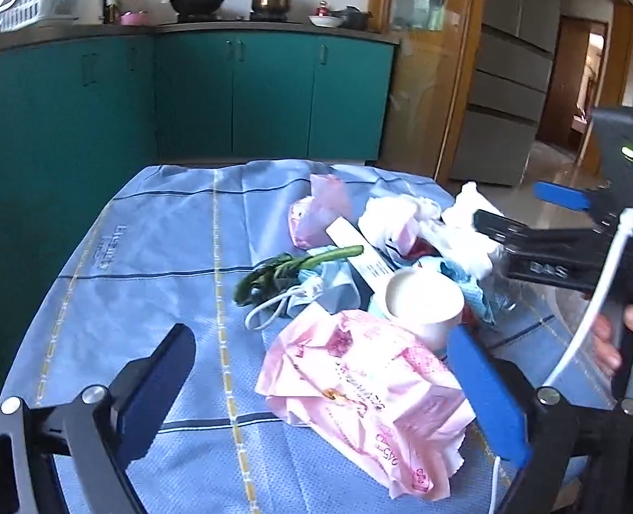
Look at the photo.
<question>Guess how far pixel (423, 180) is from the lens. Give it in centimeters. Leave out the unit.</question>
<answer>56</answer>
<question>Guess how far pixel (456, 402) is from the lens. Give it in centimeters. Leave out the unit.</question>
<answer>15</answer>
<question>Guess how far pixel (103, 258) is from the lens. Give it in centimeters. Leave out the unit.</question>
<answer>31</answer>
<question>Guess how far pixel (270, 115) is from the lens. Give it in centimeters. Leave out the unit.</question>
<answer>163</answer>
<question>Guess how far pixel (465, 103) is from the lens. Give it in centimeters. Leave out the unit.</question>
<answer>120</answer>
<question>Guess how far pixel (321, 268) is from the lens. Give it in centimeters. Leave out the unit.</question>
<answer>27</answer>
